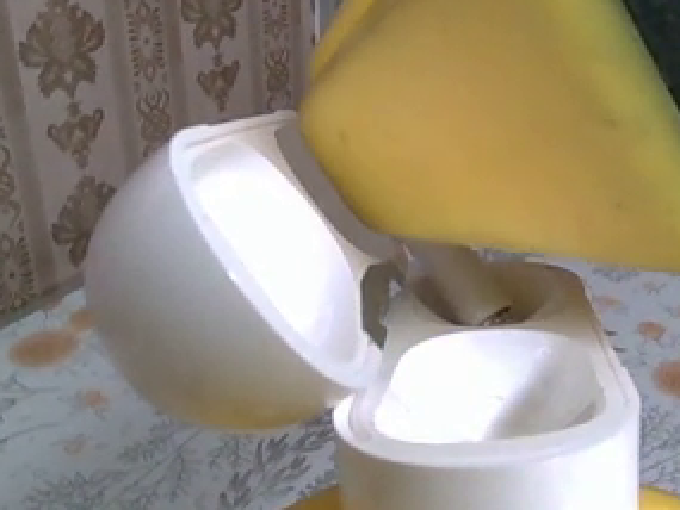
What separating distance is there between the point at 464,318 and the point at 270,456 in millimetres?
465

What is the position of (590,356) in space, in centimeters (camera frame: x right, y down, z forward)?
(2.0, 0.8, 7.2)

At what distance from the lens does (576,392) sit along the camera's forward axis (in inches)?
2.78

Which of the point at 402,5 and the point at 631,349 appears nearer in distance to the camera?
the point at 402,5

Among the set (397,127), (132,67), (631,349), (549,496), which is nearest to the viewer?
(549,496)

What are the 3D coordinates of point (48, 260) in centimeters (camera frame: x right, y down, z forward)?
(-21.0, 0.3, 72.0)

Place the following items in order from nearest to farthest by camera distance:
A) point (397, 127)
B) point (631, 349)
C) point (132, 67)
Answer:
point (397, 127), point (631, 349), point (132, 67)

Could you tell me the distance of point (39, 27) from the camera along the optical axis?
65.2 cm

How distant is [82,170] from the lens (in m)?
0.719

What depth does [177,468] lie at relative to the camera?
1.743 feet

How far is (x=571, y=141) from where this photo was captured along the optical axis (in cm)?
6.7

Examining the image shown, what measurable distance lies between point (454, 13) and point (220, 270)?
26mm

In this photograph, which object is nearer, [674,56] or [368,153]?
[674,56]

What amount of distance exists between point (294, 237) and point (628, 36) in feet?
0.099

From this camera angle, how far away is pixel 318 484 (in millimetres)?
514

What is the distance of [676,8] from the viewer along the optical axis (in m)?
0.059

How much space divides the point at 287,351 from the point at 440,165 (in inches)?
1.05

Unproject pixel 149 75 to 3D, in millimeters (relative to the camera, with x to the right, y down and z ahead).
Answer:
(-145, -140, 738)

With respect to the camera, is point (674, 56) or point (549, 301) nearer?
point (674, 56)

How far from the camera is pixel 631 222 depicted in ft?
0.226

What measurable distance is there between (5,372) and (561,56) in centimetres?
59.7

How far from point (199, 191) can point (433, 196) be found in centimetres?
2.4

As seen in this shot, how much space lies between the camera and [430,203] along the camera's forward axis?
0.081m
